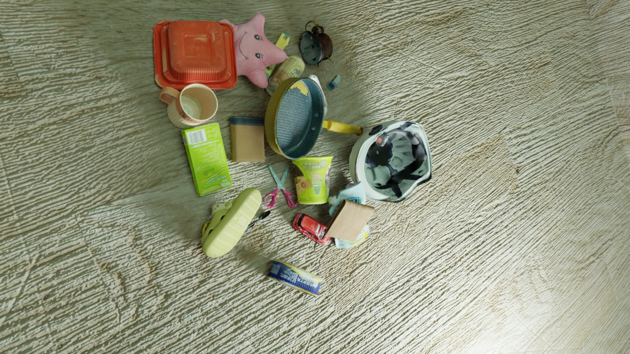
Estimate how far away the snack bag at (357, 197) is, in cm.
121.9
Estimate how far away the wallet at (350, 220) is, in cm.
118.9
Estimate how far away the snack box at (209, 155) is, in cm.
104.7
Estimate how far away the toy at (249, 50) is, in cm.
112.9
